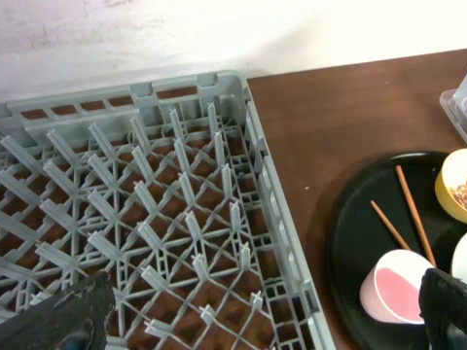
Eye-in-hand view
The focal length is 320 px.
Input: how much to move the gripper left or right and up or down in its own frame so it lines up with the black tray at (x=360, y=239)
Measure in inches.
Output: 5.1 to the right and 8.2 down
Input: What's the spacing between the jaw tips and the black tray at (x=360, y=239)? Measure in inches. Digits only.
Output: 15.1
